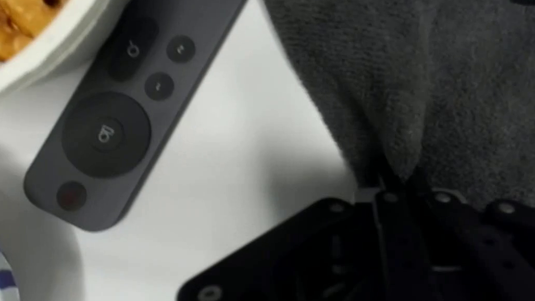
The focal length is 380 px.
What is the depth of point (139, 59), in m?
0.174
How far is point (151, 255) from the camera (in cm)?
17.3
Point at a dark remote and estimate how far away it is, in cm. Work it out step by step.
Location: (138, 86)
Endpoints: (94, 60), (184, 111)
Apparent size = √((184 - 94)² + (111 - 60)²) = 103 px
Actual size ≈ 4.7 cm
Depth = focal length · actual size / apparent size = 380 · 4.7 / 103 = 17.3 cm
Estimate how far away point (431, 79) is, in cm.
17.1
